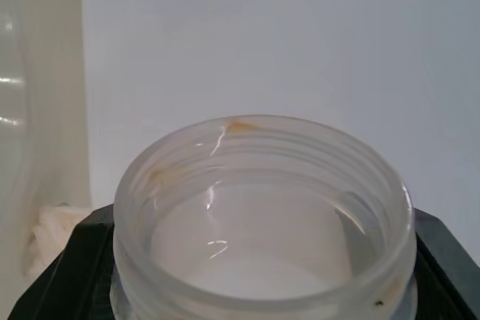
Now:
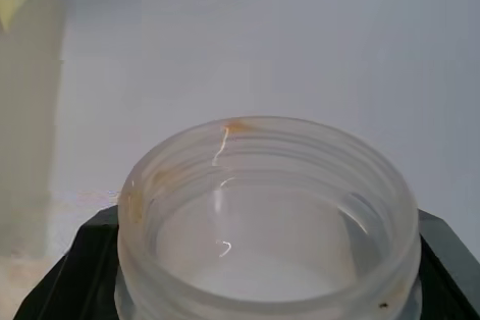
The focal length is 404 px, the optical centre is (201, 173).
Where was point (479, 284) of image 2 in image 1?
on the gripper
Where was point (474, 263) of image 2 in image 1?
on the gripper
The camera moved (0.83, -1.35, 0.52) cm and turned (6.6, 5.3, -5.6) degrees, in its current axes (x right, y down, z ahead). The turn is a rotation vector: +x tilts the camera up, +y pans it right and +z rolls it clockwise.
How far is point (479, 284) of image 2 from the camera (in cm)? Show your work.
Match in image 1: it moves with the camera, so can't triangulate
Depth by eye: about 6.3 cm
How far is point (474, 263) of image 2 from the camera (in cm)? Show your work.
Match in image 1: it moves with the camera, so can't triangulate
Depth by eye: about 6.7 cm
